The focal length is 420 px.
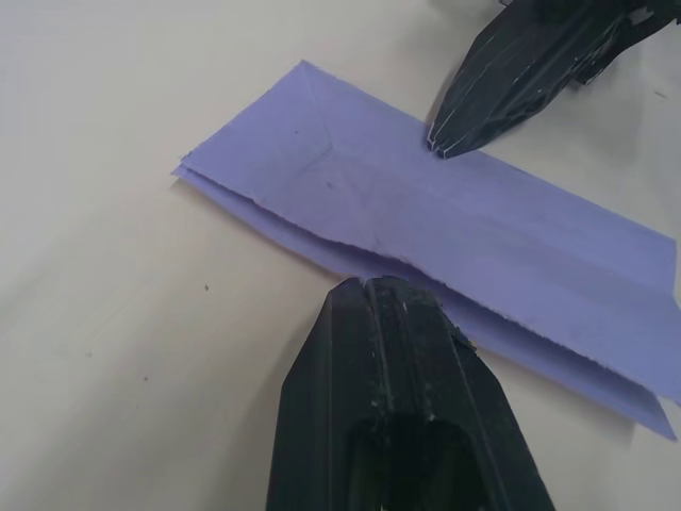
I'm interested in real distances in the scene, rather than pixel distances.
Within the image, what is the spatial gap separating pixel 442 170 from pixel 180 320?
8.6 centimetres

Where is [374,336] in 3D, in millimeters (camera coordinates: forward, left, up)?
(65, -5, -13)

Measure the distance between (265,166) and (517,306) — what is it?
72 millimetres

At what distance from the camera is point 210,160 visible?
107 mm

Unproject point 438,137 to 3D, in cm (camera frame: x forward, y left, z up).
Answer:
(13.1, -3.1, 3.7)

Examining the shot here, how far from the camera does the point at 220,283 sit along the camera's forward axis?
3.91 inches

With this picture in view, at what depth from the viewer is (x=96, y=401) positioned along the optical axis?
0.082 metres

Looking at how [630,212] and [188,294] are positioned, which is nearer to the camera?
[188,294]

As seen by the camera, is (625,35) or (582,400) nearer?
(582,400)

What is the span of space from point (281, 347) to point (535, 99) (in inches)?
4.30

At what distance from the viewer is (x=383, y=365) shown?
61 mm

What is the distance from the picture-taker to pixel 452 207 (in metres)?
0.122

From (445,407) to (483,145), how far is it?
0.105 meters

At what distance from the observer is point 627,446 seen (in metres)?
0.095

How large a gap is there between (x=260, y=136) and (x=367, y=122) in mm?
36

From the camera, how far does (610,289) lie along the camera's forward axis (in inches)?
4.51

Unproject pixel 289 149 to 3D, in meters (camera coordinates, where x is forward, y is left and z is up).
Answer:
(0.115, 0.014, 0.029)

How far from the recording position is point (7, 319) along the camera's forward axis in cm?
8.7

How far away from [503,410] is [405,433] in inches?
0.63

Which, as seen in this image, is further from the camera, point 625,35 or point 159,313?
point 625,35

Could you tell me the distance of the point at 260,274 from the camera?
10.2 cm
